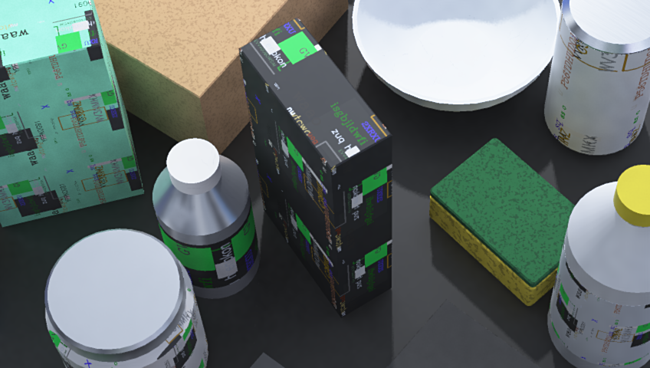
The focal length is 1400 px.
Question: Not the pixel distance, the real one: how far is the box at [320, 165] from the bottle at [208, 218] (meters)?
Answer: 0.104

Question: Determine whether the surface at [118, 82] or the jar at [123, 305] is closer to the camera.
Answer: jar at [123, 305]

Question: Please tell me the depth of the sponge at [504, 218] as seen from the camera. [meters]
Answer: 0.867

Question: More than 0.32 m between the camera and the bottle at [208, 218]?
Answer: yes

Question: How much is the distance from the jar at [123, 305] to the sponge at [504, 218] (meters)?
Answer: 0.246

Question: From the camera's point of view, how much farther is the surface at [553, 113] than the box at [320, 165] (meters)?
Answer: 0.183

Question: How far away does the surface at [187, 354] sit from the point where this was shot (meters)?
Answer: 0.806

